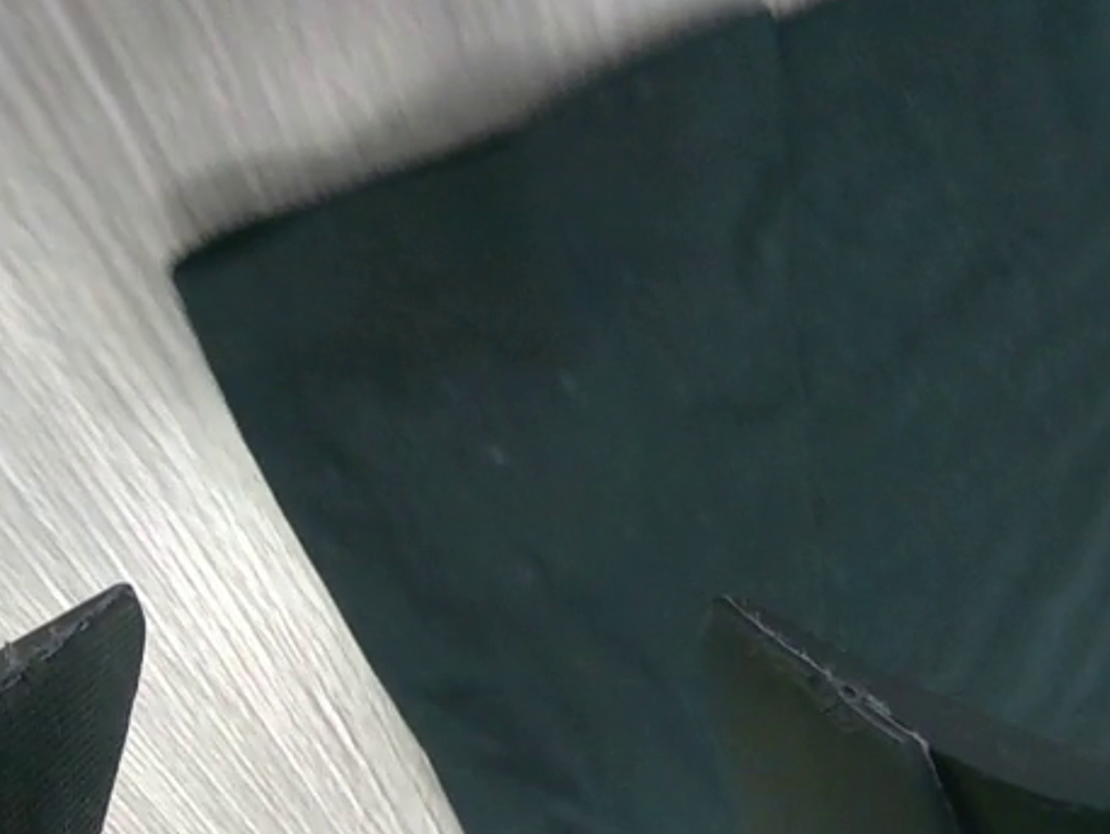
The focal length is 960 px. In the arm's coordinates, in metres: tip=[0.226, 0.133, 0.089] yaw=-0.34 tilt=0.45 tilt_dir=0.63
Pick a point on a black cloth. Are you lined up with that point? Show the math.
Black cloth: pixel (822, 323)
Going straight down, the gripper lands at: (344, 413)
Gap right in the image ≈ 0.120 m
Gap up in the image ≈ 0.009 m
Image right, in the arm's axes = (cos(yaw), sin(yaw)) = (cos(-0.34), sin(-0.34)) = (0.943, -0.333)
Image up, in the arm's axes = (-sin(yaw), cos(yaw)) = (0.333, 0.943)
Move = gap right × image right + gap up × image up = 0.120 × (0.943, -0.333) + 0.009 × (0.333, 0.943) = (0.116, -0.031) m
Goal = tip + move = (0.226, 0.133) + (0.116, -0.031) = (0.342, 0.102) m
Distance to move = √(0.116² + (-0.031)²) = 0.120 m
Lined up (within 0.02 m)? 0.120 ≥ 0.02, so no
